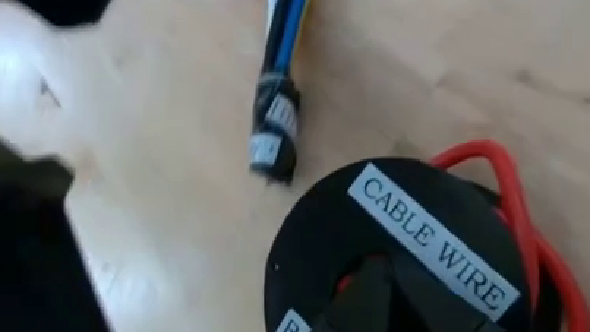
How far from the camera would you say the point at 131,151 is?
0.21 metres

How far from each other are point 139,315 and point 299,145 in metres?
0.10

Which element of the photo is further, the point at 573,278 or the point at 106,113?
the point at 106,113

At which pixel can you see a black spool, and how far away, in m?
(321, 237), 0.102 m

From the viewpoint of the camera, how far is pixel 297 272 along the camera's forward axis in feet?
0.34

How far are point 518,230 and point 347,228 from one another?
0.04m

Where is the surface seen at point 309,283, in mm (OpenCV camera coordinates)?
(3, 25, 100)

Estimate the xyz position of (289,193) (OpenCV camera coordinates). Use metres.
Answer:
(-0.002, 0.009, 0.158)

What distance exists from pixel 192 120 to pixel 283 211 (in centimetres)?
5.9

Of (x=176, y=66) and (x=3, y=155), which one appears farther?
(x=176, y=66)

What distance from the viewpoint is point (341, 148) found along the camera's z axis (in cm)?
14.7

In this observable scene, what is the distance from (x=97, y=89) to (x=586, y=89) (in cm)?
20.8

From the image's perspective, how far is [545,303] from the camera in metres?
0.10

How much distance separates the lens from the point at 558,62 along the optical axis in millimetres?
112

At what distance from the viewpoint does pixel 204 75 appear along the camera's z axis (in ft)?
0.63

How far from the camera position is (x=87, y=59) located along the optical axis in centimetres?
24.7

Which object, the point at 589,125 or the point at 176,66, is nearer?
the point at 589,125

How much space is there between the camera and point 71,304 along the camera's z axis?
0.326 feet
